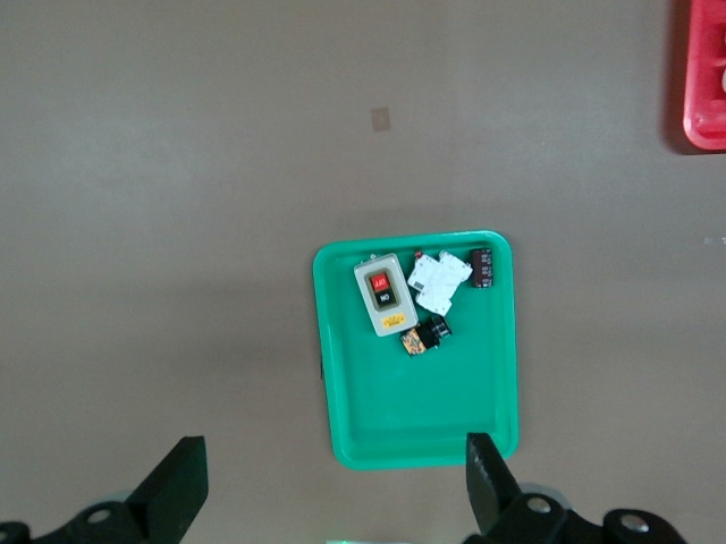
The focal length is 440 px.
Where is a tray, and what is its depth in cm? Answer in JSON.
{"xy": [402, 410], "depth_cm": 64.3}
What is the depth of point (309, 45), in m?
0.563
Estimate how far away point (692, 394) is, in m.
0.620
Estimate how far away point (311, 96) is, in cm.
57.4
